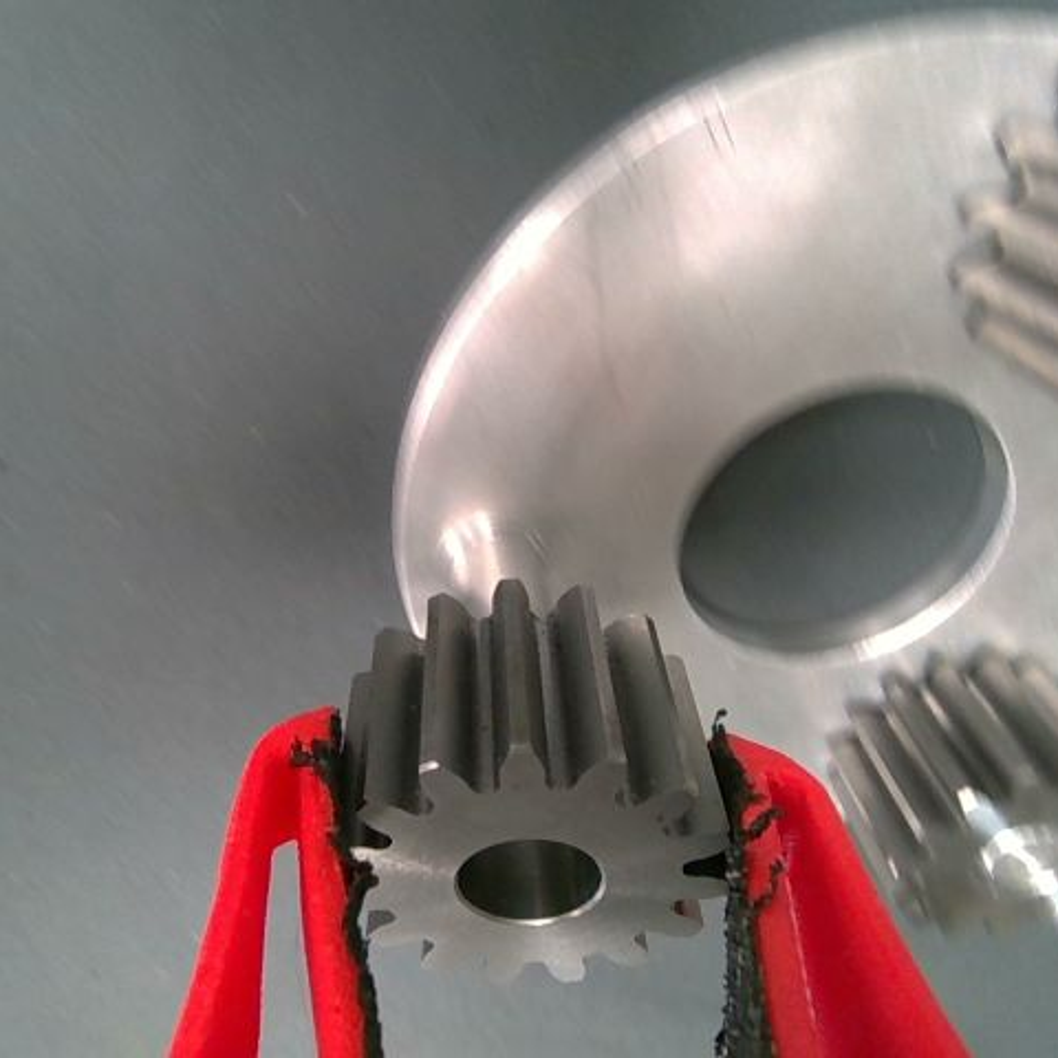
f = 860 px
The real width of the smaller gear at column 534, row 799 is roughly 3.6 cm.
From the viewpoint of this photo, the smaller gear at column 534, row 799 is 8.0 cm away.
